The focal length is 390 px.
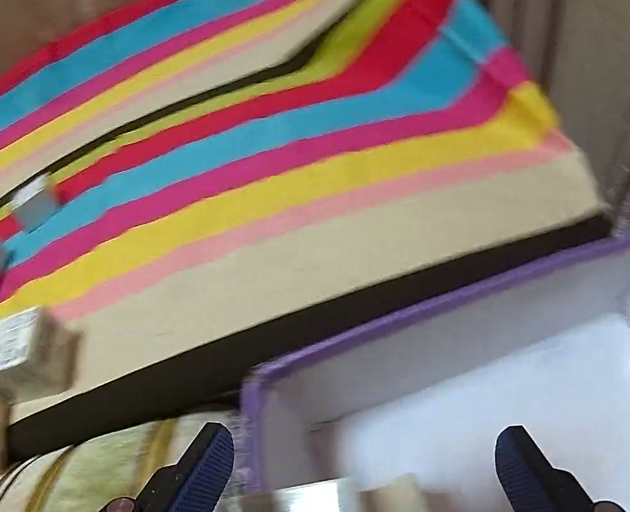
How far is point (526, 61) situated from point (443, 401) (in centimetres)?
60.0

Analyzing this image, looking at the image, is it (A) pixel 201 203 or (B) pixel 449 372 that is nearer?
(B) pixel 449 372

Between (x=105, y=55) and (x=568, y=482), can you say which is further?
(x=105, y=55)

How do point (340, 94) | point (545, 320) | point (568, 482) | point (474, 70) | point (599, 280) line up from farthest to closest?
1. point (340, 94)
2. point (474, 70)
3. point (545, 320)
4. point (599, 280)
5. point (568, 482)

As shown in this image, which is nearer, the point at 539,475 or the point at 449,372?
the point at 539,475

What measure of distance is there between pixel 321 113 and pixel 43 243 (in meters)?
0.289

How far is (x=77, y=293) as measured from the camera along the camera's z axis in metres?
0.254

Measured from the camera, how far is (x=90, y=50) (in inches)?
19.86

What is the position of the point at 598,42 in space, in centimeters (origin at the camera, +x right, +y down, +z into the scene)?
(50.2, -43.7, 52.2)

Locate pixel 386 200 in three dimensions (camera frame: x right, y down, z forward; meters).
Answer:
(0.046, -0.037, 0.257)

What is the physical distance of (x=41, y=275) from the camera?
0.920 feet

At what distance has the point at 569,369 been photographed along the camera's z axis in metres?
0.248

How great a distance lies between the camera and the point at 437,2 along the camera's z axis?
1.044ft

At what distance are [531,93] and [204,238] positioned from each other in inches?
11.11

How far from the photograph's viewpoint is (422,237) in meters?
0.230

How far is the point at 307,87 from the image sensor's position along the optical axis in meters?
0.407

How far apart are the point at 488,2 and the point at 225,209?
0.526 m

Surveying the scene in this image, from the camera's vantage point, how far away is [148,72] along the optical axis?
518mm

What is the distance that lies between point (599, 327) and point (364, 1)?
0.416 metres

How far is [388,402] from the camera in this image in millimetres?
258

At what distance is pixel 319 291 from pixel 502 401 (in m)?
0.157

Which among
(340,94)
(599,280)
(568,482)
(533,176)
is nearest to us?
(568,482)

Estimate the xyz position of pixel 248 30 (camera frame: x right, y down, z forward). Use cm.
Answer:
(-10.5, -33.5, 51.0)
